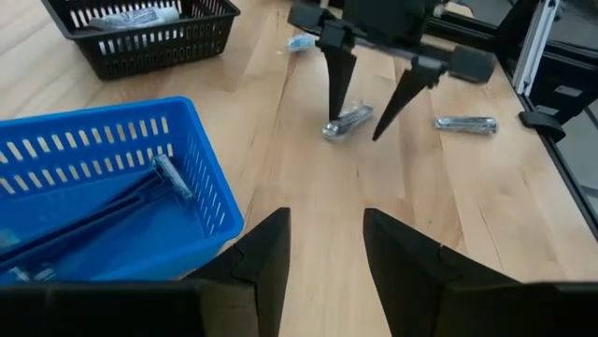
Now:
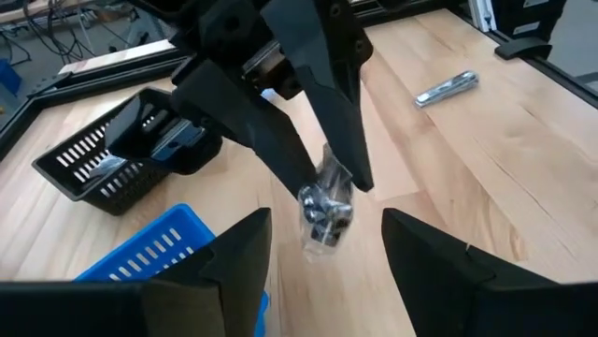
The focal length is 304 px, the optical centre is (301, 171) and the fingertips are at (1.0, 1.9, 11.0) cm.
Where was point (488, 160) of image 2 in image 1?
[474, 204]
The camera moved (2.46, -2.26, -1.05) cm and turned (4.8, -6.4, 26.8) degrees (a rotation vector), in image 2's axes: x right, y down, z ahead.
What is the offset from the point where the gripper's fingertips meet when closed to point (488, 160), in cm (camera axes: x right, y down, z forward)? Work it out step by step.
In image 1: (474, 204)
Lens distortion: small
Corrected for the turn = (474, 204) rotated by (-4.8, 6.4, -26.8) degrees = (523, 136)
Shift in x = 523 - 488 = 35 px
Pixels from centre = 523 - 301 = 222 px
Depth = (focal length * move right - pixels from centre * move ahead) / shift = (304 * 2.46 - 222 * (-1.05)) / 35 = (747.84 - (-233.1)) / 35 = 980.94 / 35 = 28.0 cm
Right of the camera ~ 17.4 cm
Down from the camera ~ -1.0 cm
From the fingertips = (right, down, depth) - fingertips = (17.4, -1.0, 28.0) - (1.0, 1.9, 11.0) = (16.4, -2.9, 17.0) cm
Would closing now pinch that exact spot? no
